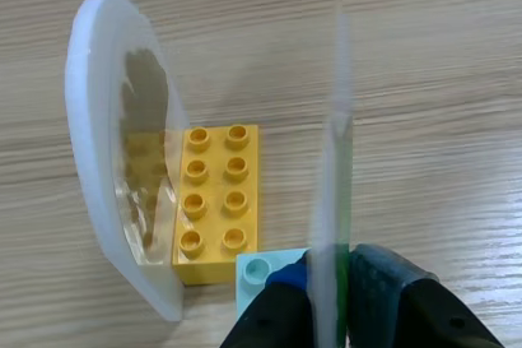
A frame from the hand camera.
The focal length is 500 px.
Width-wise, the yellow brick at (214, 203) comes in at 0.030 metres.
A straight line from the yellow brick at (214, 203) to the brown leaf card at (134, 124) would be 0.052 metres long.
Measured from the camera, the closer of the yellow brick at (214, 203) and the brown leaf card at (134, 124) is the brown leaf card.
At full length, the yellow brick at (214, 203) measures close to 0.067 metres.
